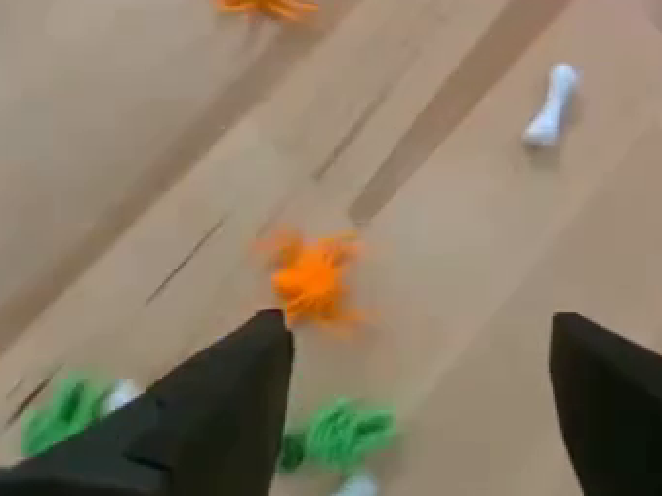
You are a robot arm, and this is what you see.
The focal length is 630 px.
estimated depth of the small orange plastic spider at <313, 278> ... 16.4 cm
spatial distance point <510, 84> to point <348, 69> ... 4.8 cm
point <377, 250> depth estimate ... 17.0 cm
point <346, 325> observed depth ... 16.8 cm
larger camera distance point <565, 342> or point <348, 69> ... Point <348, 69>
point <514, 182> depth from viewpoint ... 17.8 cm
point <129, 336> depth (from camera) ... 15.8 cm
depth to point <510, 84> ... 17.8 cm
